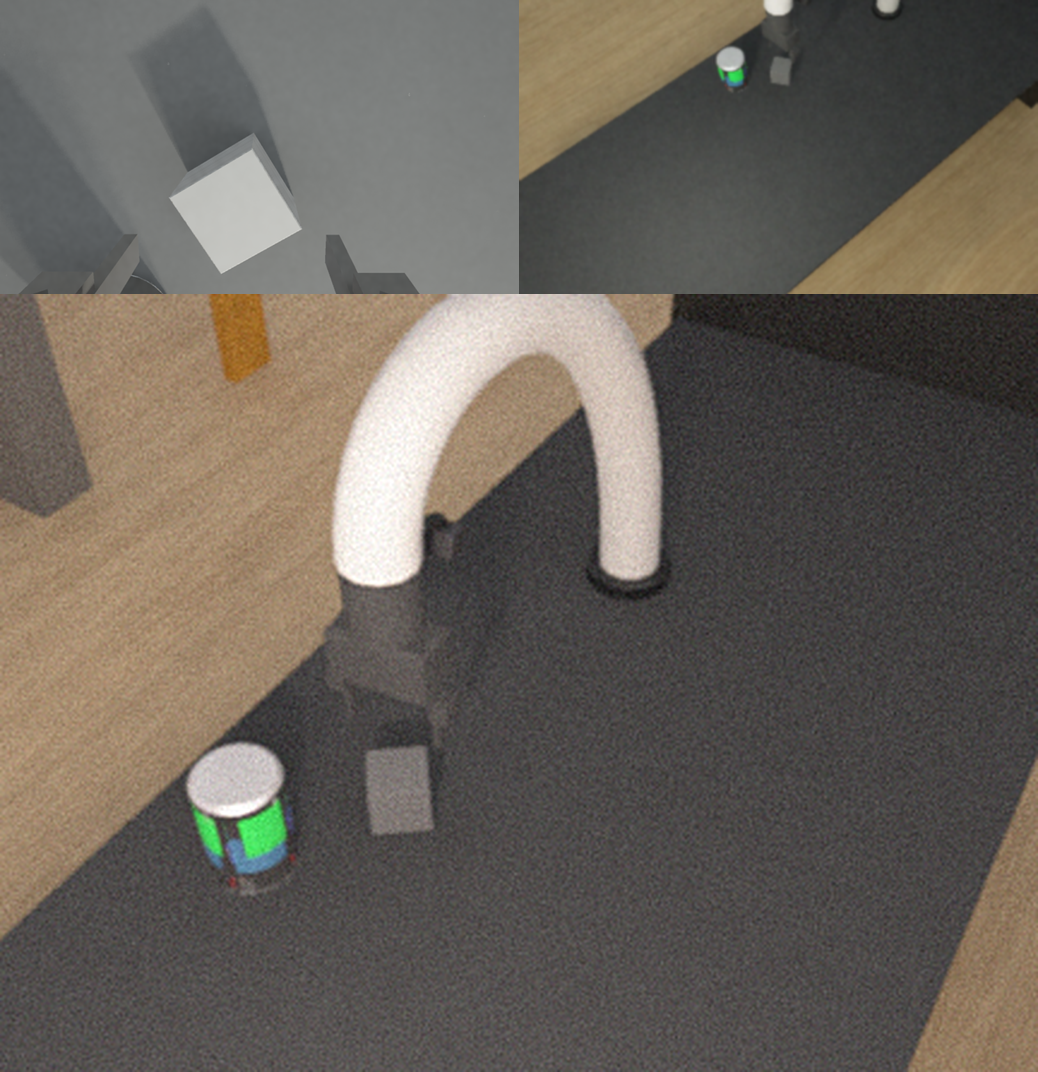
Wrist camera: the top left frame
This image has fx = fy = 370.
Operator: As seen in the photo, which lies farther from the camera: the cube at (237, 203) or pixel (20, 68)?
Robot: pixel (20, 68)
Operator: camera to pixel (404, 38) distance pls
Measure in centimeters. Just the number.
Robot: 22.9
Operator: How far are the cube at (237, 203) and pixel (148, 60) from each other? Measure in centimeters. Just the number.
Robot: 11.0
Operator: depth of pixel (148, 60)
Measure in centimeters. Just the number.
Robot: 23.2
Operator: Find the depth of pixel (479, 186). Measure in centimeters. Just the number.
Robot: 24.8
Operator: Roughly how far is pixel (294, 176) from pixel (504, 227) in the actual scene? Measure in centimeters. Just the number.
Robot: 14.9
